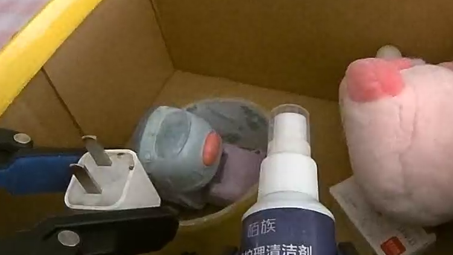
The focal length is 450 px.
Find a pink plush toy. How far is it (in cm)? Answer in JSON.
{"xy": [432, 133], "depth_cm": 16.5}
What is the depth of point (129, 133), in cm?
28.9
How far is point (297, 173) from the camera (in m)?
0.144
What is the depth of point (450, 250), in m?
0.213
